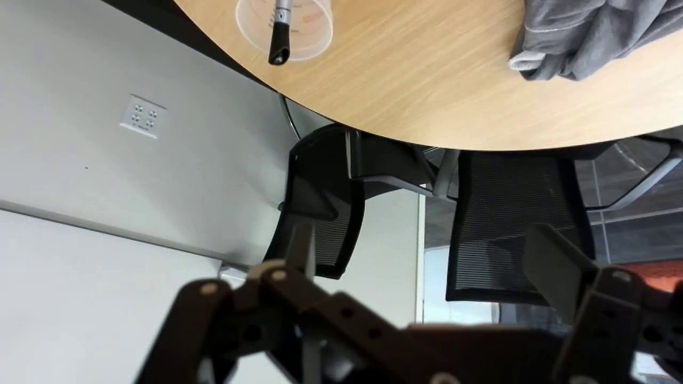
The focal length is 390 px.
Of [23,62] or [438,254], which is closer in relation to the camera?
[23,62]

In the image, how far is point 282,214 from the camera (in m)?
1.509

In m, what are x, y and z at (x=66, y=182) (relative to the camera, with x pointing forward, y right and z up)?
(1.141, -0.807, 0.029)

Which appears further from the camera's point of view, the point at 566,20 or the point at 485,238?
the point at 485,238

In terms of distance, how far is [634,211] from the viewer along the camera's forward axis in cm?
305.3

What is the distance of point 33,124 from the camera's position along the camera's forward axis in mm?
1120

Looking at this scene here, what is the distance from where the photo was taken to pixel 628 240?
9.854 feet

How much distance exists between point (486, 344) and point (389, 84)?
1.837 ft

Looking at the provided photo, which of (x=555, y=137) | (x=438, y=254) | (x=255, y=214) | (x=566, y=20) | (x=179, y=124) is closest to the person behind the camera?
(x=566, y=20)

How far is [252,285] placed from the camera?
0.117 meters

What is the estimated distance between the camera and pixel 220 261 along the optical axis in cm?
138.5

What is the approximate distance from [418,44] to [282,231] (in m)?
1.035

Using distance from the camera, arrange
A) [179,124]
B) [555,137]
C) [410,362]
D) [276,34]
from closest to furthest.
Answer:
[410,362] → [276,34] → [555,137] → [179,124]

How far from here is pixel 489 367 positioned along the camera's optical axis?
0.083 metres

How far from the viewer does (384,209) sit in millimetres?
2152

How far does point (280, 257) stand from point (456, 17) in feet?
3.363

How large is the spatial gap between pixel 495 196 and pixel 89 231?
50.20 inches

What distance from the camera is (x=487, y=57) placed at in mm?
538

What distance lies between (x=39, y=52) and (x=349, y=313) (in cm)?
147.6

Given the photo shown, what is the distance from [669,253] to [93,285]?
3.442 meters

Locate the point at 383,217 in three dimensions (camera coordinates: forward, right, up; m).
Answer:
(2.129, 0.214, -0.137)

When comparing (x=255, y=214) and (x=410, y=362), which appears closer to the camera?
(x=410, y=362)

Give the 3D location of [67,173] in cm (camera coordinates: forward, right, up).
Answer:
(114.8, -81.1, 5.8)
